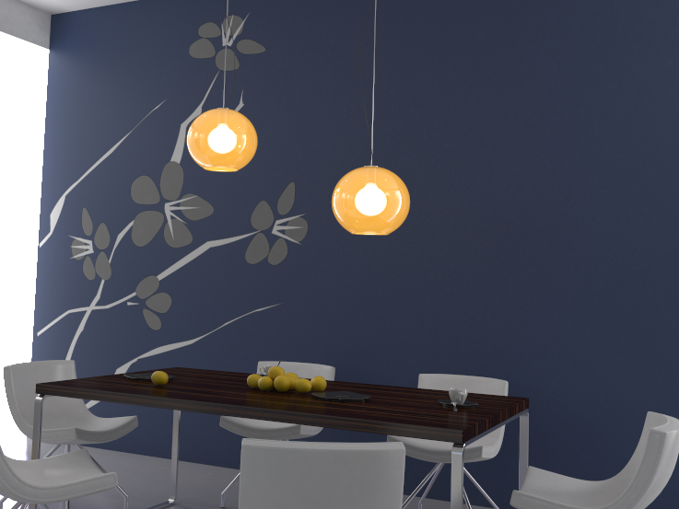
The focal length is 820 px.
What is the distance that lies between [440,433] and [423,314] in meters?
2.26

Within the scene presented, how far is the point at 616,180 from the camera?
4.77 m

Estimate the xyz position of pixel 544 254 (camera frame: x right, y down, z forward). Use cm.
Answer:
(122, 0, 492)

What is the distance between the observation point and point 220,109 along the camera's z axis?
403 centimetres

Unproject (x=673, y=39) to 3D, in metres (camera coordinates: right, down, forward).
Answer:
(1.89, -1.22, 4.69)

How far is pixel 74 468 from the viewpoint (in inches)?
136

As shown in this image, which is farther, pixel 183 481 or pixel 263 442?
pixel 183 481

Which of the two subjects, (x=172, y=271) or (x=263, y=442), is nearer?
(x=263, y=442)

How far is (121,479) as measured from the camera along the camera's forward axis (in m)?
5.29

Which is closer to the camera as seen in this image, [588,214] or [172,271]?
[588,214]

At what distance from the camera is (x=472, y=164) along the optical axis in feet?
16.8

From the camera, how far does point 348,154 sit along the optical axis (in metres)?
5.49

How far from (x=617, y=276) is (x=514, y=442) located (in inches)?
45.1

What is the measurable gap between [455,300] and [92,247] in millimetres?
2955

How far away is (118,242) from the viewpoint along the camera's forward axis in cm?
626

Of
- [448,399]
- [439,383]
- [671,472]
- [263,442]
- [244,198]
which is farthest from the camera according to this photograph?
[244,198]

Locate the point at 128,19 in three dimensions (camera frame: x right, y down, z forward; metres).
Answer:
(-1.67, -1.86, 6.34)

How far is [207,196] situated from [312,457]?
3.76 m

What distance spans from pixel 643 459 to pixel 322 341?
2.73 metres

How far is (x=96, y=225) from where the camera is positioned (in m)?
6.36

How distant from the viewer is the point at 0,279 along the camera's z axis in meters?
6.63

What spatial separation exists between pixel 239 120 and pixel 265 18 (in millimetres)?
2097

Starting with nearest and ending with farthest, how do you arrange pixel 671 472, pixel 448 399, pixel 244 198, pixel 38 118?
pixel 671 472, pixel 448 399, pixel 244 198, pixel 38 118
